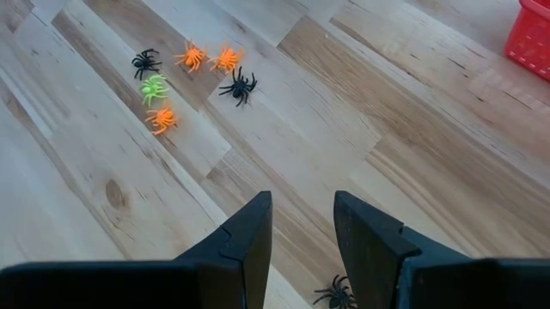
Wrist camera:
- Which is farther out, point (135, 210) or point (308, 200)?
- point (135, 210)
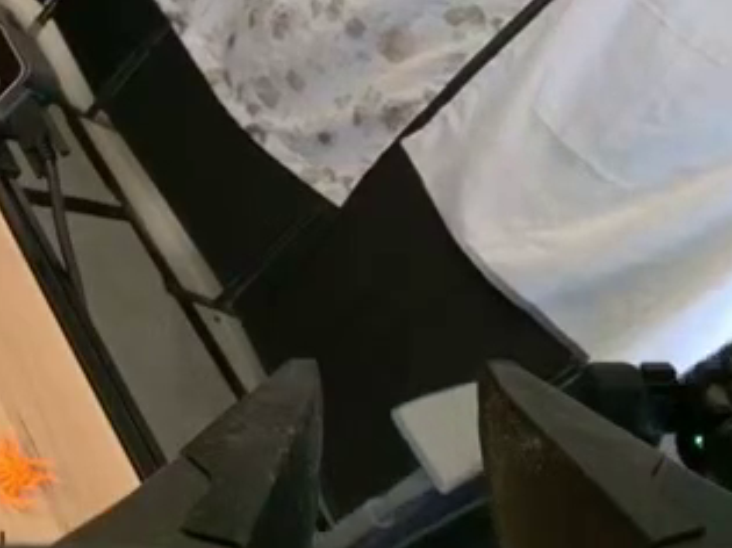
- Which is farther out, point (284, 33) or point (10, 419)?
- point (284, 33)
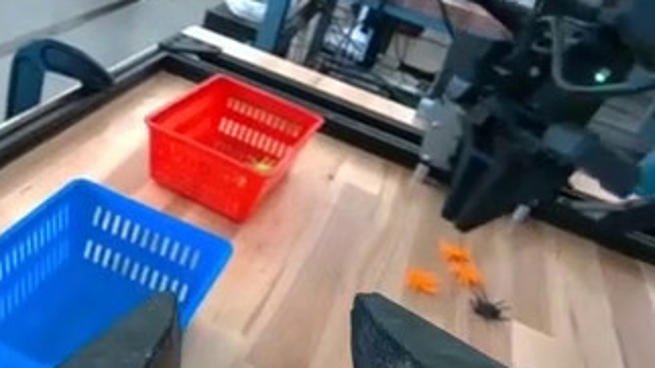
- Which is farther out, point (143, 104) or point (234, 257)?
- point (143, 104)
